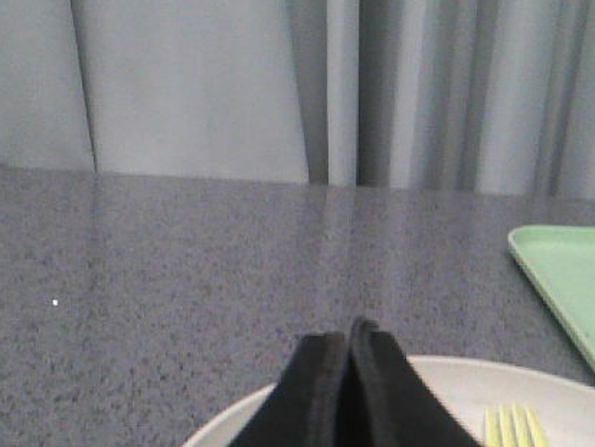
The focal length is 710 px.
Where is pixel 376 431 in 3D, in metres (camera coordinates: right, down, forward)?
(0.009, 0.024, 0.080)

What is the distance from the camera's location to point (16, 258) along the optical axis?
17.89 inches

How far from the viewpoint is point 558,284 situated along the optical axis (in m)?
0.437

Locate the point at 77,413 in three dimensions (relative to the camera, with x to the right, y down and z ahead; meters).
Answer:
(-0.089, 0.077, 0.298)

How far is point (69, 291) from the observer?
41.0 cm

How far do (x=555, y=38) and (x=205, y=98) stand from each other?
30.8cm

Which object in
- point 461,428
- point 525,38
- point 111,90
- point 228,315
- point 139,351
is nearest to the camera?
point 461,428

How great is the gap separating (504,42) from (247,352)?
38.5cm

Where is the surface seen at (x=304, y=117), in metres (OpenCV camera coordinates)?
(0.007, -0.096, 0.642)

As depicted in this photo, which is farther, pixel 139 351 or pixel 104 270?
pixel 104 270

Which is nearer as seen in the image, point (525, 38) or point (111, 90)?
point (525, 38)

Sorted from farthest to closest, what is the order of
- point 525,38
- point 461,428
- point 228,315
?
point 525,38
point 228,315
point 461,428

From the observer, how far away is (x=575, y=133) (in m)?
0.632

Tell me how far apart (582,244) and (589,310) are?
11.6 centimetres

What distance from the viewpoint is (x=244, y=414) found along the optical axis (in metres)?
0.251

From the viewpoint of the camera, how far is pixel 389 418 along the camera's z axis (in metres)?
0.083

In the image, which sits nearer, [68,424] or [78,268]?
[68,424]

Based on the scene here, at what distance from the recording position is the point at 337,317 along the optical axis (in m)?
0.389

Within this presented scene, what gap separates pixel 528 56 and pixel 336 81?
0.165 m

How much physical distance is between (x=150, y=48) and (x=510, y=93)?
312mm

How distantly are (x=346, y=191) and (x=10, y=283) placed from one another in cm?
30.6

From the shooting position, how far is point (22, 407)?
301 millimetres

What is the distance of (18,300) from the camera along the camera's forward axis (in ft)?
1.307
